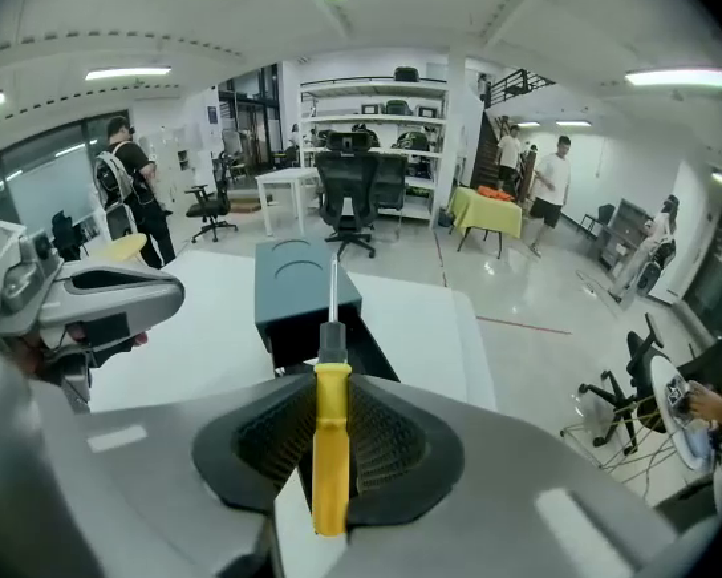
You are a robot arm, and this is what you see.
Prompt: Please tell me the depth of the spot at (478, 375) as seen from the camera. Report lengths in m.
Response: 0.274 m

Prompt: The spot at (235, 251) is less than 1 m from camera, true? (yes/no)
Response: No

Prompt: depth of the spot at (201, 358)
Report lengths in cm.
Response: 25.1 cm

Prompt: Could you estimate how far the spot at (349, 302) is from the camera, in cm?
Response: 27.5 cm

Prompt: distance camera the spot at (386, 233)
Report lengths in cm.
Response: 255.1 cm

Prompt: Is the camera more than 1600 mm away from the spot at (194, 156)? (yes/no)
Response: Yes

